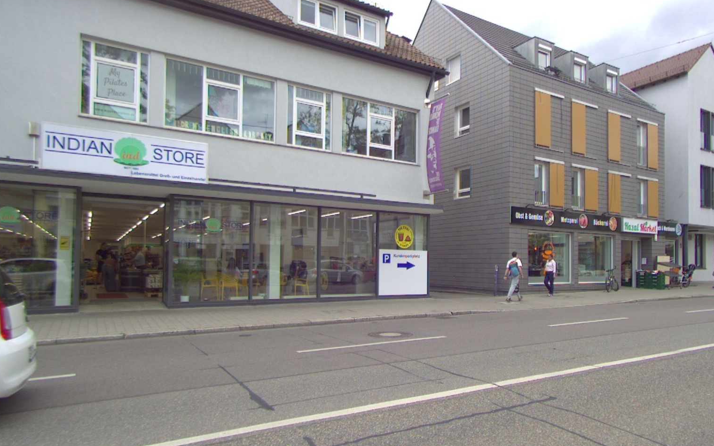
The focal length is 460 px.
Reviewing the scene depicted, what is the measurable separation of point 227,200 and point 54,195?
17.2 ft

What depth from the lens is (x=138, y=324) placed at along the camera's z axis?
29.9 ft

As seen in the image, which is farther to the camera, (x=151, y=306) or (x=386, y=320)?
(x=151, y=306)

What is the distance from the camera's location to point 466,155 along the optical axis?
20.7 m

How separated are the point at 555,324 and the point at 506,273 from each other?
7.13 meters

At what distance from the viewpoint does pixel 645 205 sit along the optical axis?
77.4 ft

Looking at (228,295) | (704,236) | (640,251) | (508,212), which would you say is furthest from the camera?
(704,236)

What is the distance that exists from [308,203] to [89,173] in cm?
705

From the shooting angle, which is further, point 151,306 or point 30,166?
point 151,306

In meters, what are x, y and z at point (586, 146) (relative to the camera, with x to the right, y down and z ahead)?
(10.62, -3.37, 21.41)

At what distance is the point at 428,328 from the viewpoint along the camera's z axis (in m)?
9.03

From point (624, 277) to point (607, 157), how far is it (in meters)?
6.51

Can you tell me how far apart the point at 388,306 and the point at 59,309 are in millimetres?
9238

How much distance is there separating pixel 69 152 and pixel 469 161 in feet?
49.7

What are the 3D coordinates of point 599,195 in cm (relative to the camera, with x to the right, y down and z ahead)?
(1147, -126, 2178)

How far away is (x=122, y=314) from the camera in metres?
10.4

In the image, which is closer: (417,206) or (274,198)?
(274,198)

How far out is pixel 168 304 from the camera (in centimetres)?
1220

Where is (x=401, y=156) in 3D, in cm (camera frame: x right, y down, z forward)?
(167, -239, 1755)

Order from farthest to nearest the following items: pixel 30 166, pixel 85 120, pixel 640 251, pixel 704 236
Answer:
pixel 704 236, pixel 640 251, pixel 85 120, pixel 30 166

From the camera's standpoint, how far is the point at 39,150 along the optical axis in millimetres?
10249

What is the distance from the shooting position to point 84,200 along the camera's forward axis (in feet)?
52.6

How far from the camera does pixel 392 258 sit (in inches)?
636
